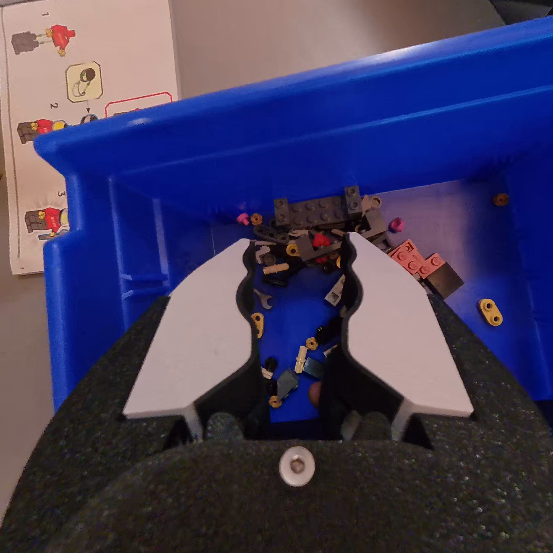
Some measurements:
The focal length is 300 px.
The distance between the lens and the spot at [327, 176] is 14 centimeters.
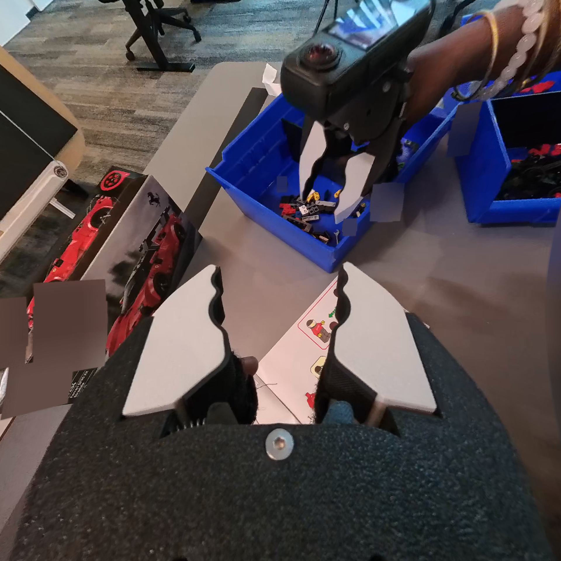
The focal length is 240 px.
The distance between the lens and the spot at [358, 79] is 15 centimeters.
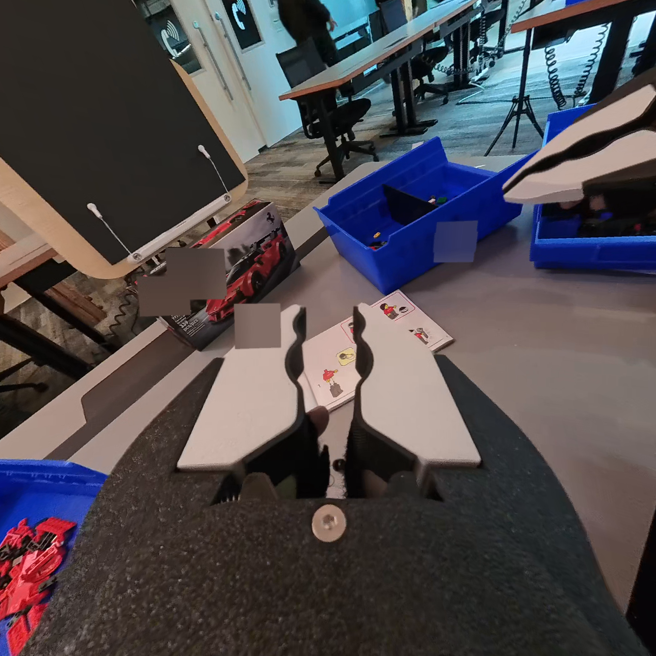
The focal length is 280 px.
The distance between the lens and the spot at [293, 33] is 283 centimeters.
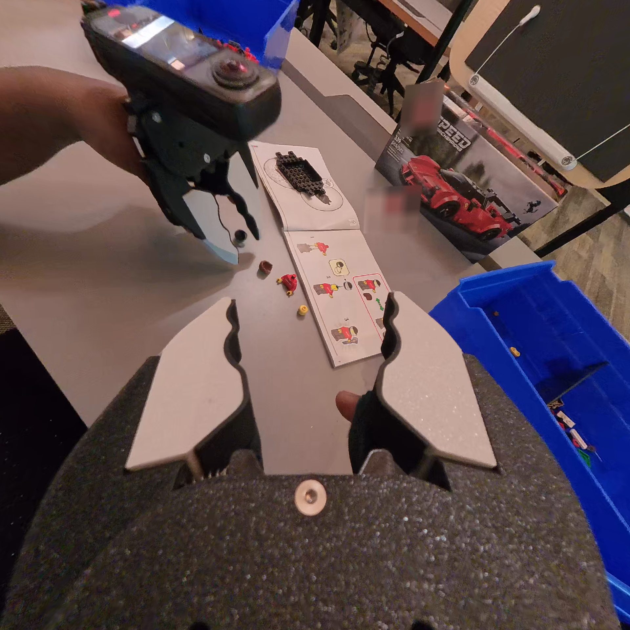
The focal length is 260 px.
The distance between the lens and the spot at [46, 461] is 18 centimeters.
